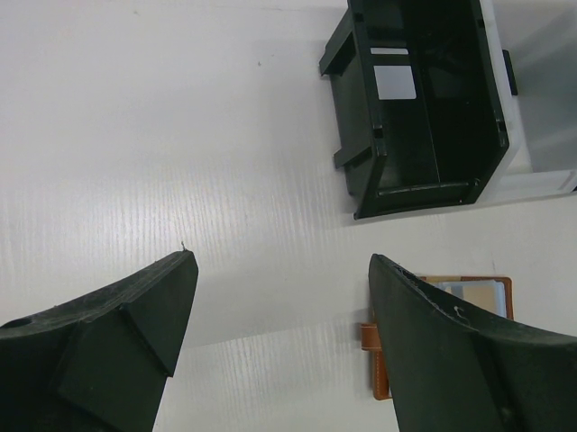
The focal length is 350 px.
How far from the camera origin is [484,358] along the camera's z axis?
2.29 inches

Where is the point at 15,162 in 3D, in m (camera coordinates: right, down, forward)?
(-0.208, -0.043, 0.262)

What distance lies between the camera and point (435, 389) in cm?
7.8

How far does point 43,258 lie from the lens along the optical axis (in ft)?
0.850

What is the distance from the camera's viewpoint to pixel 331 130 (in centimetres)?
32.6

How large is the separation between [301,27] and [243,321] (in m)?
0.274

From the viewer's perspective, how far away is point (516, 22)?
336 millimetres

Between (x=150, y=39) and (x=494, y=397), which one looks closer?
(x=494, y=397)

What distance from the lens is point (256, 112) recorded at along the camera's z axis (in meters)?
0.311

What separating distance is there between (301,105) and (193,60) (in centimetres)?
10.2

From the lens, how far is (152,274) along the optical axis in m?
0.112

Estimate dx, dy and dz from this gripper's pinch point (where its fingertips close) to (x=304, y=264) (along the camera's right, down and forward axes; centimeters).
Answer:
(1.5, 2.3, 15.7)

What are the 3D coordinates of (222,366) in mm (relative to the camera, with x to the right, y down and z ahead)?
(-56, 118, 281)

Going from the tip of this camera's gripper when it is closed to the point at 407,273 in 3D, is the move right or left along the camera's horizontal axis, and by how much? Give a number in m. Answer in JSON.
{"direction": "right", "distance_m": 0.042}

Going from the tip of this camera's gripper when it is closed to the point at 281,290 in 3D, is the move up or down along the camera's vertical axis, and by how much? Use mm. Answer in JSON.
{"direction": "down", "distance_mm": 44}

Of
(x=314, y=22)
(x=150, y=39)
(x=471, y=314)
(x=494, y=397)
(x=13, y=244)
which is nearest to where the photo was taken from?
(x=494, y=397)

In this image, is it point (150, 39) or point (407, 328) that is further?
point (150, 39)

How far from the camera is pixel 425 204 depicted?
0.303m

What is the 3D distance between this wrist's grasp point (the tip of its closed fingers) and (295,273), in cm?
15.7

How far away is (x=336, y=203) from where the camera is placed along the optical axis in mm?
319

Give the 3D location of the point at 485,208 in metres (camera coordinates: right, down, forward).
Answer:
(0.198, -0.011, 0.359)

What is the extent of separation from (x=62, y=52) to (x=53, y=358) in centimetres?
30.5

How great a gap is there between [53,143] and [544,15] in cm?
45.0

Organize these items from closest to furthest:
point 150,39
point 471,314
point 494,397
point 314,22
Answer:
point 494,397 → point 471,314 → point 150,39 → point 314,22

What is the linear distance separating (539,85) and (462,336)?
406 mm

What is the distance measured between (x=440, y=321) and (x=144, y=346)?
0.257ft

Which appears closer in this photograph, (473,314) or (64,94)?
(473,314)
